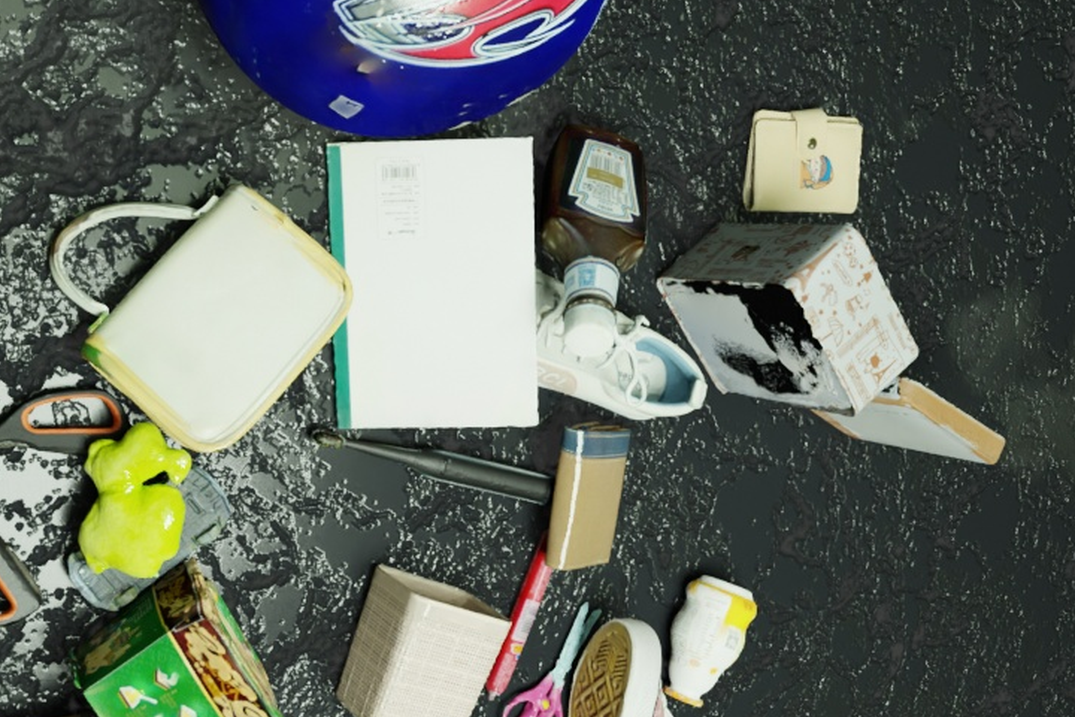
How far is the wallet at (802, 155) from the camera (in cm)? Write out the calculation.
Edges: (746, 161), (860, 161)
True span ≈ 9.7 cm
Span in pixels = 860 − 746 = 114 px
Focal length ≈ 1370 px
Distance from the camera = focal length × true span ÷ span in pixels = 1370 × 9.7 ÷ 114 = 116.6 cm
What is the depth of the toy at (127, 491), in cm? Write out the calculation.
Edges: (141, 421), (141, 579)
True span ≈ 10.5 cm
Span in pixels = 579 − 421 = 158 px
Distance from the camera = focal length × true span ÷ span in pixels = 1370 × 10.5 ÷ 158 = 91.0 cm
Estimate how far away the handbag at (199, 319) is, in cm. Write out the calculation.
Edges: (79, 216), (279, 397)
True span ≈ 18.5 cm
Span in pixels = √((279 − 79)² + (397 − 216)²) = 270 px
Distance from the camera = focal length × true span ÷ span in pixels = 1370 × 18.5 ÷ 270 = 93.9 cm
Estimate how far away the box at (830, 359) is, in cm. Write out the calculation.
Edges: (658, 280), (1001, 455)
True span ≈ 31.3 cm
Span in pixels = √((1001 − 658)² + (455 − 280)²) = 385 px
Distance from the camera = focal length × true span ÷ span in pixels = 1370 × 31.3 ÷ 385 = 111.4 cm
